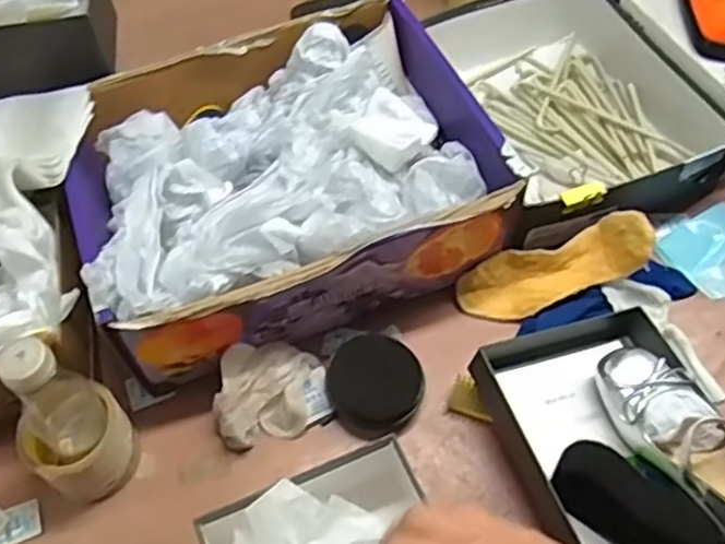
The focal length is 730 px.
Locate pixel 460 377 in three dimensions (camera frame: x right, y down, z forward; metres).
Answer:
(0.092, 0.100, 0.699)

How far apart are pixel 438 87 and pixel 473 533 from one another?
54.7cm

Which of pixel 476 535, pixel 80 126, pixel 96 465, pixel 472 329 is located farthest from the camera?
pixel 472 329

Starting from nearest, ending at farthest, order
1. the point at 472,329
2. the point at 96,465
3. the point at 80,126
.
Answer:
the point at 96,465 < the point at 80,126 < the point at 472,329

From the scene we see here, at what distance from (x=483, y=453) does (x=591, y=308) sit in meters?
0.178

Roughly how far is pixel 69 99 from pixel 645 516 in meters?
0.629

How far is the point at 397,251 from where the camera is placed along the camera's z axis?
26.36 inches

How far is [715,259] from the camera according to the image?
790 millimetres

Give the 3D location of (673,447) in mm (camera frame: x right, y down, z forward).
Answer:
(262, 149, 634)

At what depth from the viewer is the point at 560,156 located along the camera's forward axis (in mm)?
854

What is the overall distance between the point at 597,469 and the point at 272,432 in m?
0.291

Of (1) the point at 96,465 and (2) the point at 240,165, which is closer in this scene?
(1) the point at 96,465

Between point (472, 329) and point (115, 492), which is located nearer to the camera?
point (115, 492)

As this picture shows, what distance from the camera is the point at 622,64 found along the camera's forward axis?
90.8 cm

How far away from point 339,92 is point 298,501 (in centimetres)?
41.5

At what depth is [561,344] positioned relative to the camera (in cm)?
73.7

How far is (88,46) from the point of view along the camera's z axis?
74.4cm

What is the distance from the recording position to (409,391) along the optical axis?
2.251 feet

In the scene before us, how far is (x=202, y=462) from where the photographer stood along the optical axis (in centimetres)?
68.5

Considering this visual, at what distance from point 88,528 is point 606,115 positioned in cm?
71.5

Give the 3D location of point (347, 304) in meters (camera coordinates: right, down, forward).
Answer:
(-0.015, 0.032, 0.719)

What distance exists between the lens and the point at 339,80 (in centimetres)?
74.8

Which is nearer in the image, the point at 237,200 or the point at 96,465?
the point at 96,465
